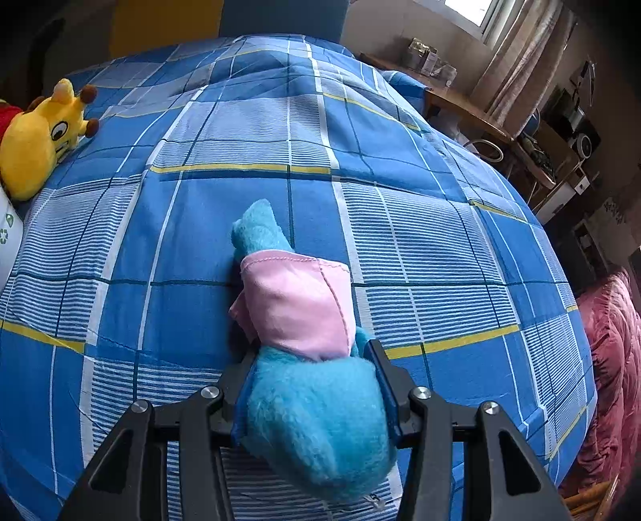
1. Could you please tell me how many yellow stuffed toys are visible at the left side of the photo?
One
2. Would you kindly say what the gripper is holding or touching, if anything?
The gripper is holding a fluffy blue plush toy with a pink fabric piece around it.
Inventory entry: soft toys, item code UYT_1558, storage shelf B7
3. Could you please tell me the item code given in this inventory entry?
UYT_1558
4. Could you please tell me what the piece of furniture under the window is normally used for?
Working at or putting things on
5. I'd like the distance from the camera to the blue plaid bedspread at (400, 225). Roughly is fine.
From the lens, the blue plaid bedspread at (400, 225) is about 0.19 m away.
